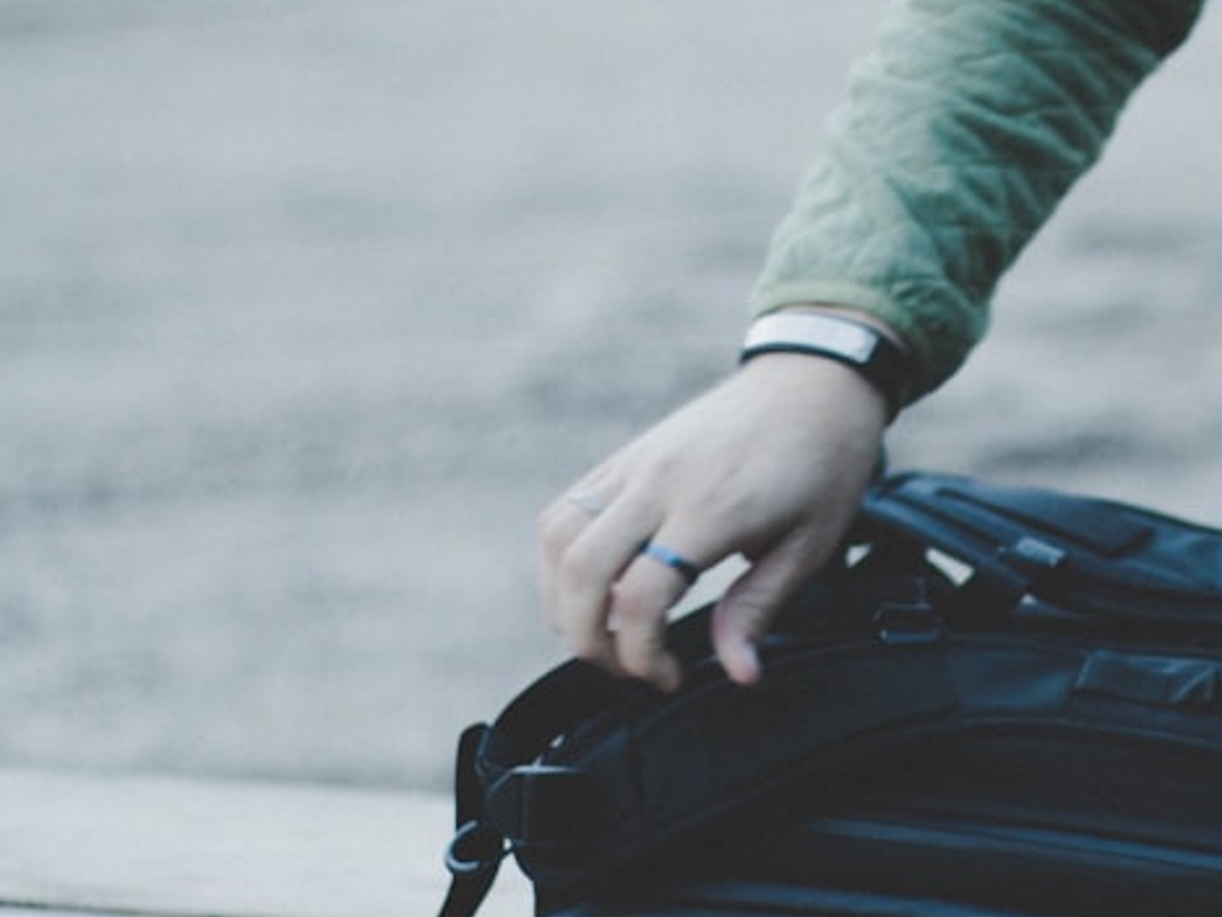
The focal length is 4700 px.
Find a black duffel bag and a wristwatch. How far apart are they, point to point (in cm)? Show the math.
Black duffel bag: at (1137, 902), depth: about 169.6 cm
Wristwatch: at (835, 347), depth: about 180.2 cm
Offset in the image plane: about 23.9 cm
Depth offset = 180.2 - 169.6 = 10.6 cm
Straight-line distance = sqrt(offset in the image plane^2 + depth offset^2) = sqrt(23.9^2 + 10.6^2) = 26.1 cm
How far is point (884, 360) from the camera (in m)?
1.812
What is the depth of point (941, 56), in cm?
187.9
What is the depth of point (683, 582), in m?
1.754
